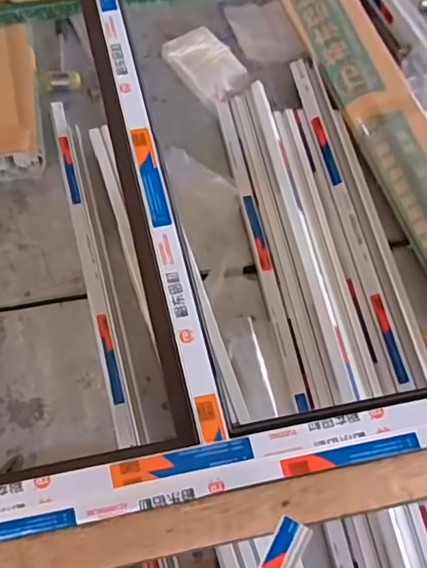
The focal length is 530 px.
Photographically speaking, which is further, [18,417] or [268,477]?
[18,417]

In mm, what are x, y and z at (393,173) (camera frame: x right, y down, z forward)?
(318, -195, 1027)

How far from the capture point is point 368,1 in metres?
1.231

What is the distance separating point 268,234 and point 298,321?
6.63 inches

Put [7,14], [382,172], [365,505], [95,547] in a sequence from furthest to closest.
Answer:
[382,172] > [7,14] > [365,505] > [95,547]

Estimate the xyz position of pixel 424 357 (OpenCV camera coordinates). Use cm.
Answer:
(34.1, 12.4, 90.9)

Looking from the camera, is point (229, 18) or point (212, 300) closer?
point (212, 300)

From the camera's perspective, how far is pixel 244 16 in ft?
4.037

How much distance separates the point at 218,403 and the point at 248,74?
2.498 feet

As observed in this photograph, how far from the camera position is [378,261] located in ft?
3.154

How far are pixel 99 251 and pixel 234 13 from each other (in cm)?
66.3

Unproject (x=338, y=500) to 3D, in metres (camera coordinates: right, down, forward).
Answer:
(0.142, 0.251, 0.611)

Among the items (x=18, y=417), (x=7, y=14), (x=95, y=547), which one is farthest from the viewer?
(x=7, y=14)

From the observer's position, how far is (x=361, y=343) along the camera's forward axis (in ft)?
2.952

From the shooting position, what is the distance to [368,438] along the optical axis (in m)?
0.588

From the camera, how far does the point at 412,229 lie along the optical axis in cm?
100.0

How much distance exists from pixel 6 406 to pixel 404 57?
104.2 centimetres

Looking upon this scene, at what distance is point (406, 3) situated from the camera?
1246mm

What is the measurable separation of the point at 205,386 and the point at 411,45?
0.946 m

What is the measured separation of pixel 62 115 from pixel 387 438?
0.829 m

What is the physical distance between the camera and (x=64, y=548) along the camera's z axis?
54.8 centimetres

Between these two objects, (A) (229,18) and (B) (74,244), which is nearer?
(B) (74,244)

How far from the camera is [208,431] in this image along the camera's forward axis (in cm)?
56.3
